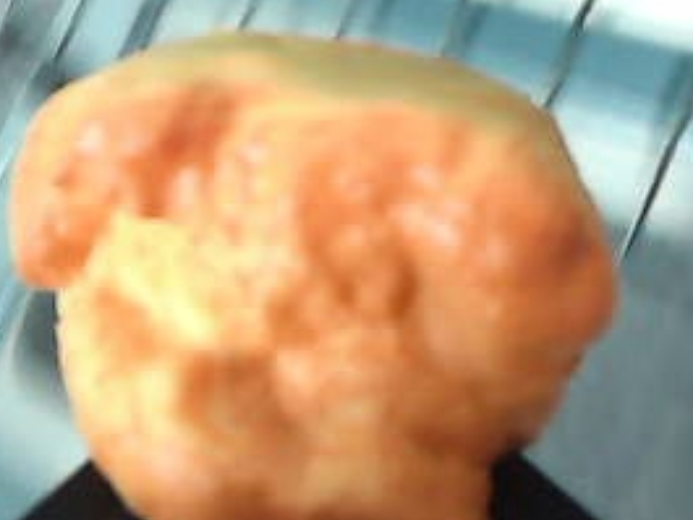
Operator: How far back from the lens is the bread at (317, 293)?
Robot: 3.4 inches
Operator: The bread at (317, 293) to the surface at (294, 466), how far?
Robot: 0.5 inches
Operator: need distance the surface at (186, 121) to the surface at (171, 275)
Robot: 0.5 inches
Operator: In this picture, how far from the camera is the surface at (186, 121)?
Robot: 3.6 inches
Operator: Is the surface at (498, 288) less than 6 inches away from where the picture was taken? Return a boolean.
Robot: true
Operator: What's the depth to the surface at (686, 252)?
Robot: 10.6 inches
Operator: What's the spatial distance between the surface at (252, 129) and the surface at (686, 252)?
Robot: 7.8 inches
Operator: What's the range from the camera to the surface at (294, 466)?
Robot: 3.3 inches
